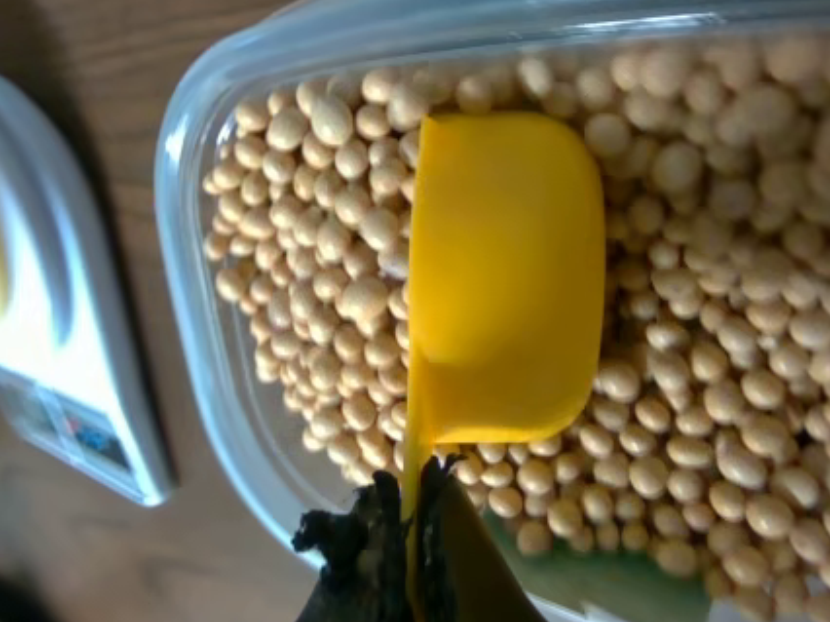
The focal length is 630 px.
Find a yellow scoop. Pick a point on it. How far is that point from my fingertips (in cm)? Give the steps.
Where the fingertips would meet: at (390, 537), depth ≈ 9.5 cm
Yellow scoop: at (507, 231), depth ≈ 10.0 cm
Forward = object depth − fingertip depth = 10.0 − 9.5 = 0.5 cm
Right of the fingertips ≈ 1.8 cm
Down from the fingertips ≈ -4.7 cm
Distance = √(forward² + right² + down²) = √(0.5² + 1.8² + (-4.7)²) = 5.1 cm
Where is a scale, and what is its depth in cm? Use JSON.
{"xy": [57, 355], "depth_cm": 30.7}
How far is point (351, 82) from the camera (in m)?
0.116
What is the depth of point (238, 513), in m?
0.308
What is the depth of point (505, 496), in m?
0.132
